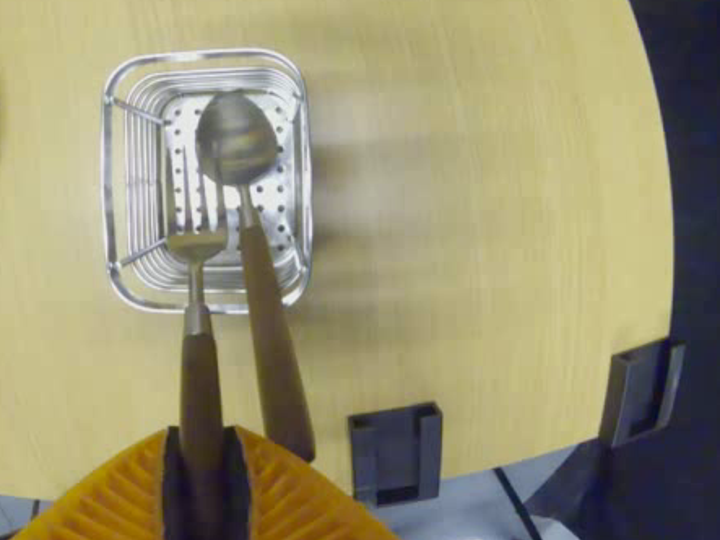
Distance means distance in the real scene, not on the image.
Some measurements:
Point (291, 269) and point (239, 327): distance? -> 0.048 metres.
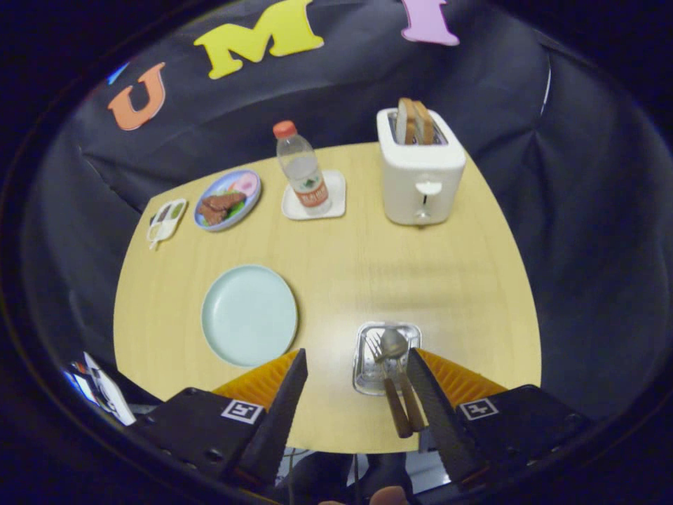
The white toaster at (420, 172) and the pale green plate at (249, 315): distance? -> 0.380 metres.
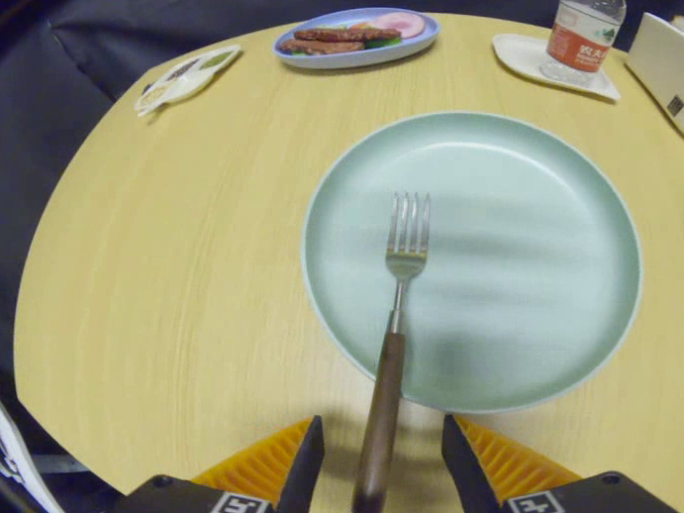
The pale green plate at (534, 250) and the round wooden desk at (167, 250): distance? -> 0.274 metres.
